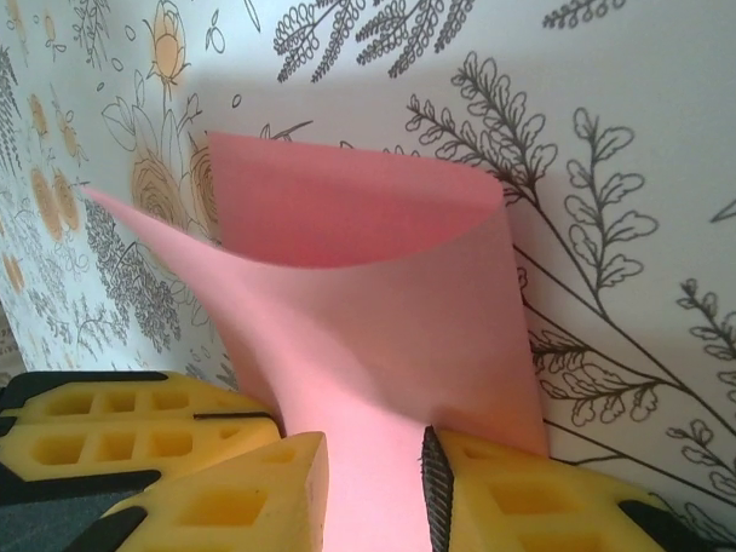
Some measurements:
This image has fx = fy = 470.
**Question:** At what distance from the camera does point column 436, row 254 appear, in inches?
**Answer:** 2.9

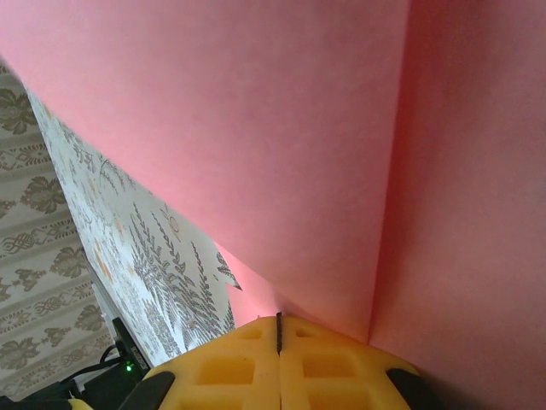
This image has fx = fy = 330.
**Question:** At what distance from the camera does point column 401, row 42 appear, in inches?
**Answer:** 1.8

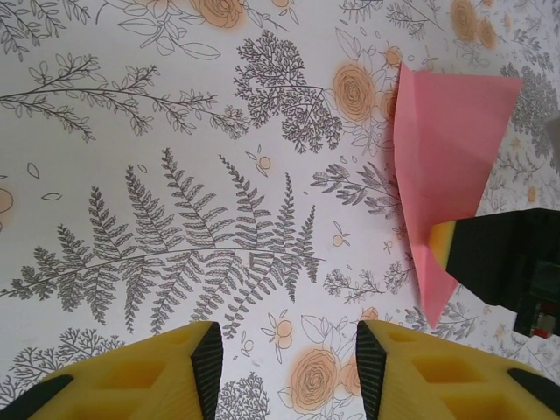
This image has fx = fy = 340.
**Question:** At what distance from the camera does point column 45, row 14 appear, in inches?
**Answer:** 5.6

